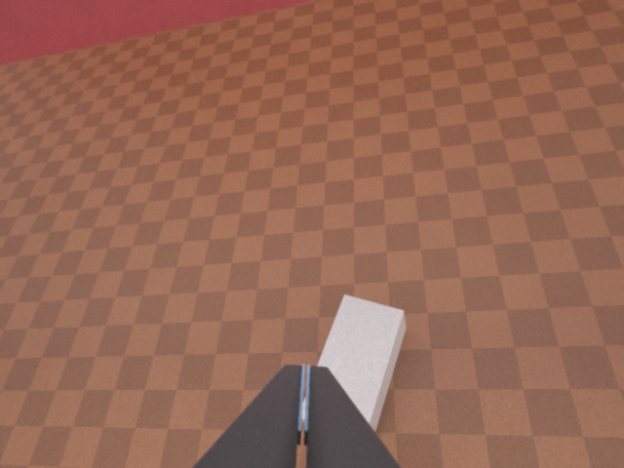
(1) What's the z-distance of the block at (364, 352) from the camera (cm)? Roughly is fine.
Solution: approximately 19 cm
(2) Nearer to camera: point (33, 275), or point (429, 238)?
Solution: point (429, 238)
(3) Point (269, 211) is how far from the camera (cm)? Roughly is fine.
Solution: approximately 28 cm
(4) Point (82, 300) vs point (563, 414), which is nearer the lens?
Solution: point (563, 414)
